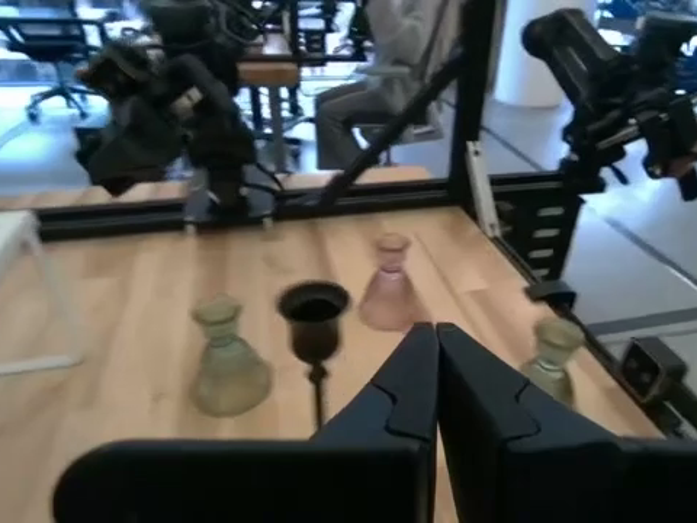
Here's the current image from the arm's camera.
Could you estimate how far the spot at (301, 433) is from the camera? 40.5 cm
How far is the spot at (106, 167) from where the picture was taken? 45.1 cm
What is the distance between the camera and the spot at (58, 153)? 343.9 cm
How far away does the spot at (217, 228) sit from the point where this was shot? 72.7 cm
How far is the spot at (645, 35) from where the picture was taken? 62.6 cm
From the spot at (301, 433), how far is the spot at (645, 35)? 69.1 cm
